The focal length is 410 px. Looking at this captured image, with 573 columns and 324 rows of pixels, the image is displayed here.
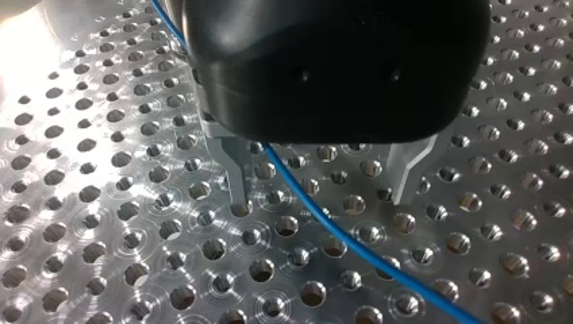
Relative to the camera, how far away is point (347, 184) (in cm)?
16.9

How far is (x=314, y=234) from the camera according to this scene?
15.6 cm

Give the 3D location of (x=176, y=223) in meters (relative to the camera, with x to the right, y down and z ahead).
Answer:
(-0.045, 0.019, 0.161)

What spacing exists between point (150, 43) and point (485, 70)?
179 millimetres

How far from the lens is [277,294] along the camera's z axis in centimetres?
14.2

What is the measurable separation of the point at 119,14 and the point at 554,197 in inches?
9.78

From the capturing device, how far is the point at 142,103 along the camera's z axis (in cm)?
20.2

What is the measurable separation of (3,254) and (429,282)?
6.20 inches

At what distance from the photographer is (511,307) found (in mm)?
138

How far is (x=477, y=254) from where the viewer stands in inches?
5.89

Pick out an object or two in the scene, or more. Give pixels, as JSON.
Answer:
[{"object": "blue cable", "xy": [352, 243]}]

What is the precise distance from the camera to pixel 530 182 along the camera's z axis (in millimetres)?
169

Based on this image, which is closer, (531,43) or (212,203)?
(212,203)

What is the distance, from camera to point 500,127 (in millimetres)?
185

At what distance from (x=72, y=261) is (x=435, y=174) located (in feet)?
0.479

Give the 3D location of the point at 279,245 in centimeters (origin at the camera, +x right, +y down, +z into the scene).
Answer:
(-0.5, 2.6, 15.4)

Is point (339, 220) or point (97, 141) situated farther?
point (97, 141)

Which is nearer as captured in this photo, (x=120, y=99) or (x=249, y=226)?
(x=249, y=226)
